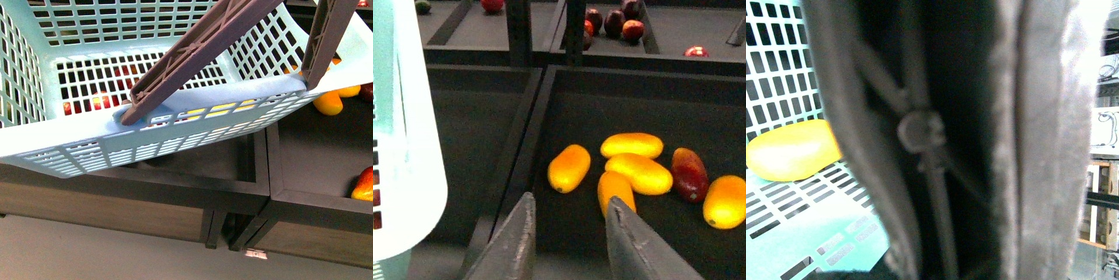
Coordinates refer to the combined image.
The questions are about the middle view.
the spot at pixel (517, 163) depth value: 0.63 metres
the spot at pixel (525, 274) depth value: 0.07 metres
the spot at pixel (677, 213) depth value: 0.60 metres
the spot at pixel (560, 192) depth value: 0.62 metres
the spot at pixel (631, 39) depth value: 1.17 metres
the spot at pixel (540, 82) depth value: 0.87 metres
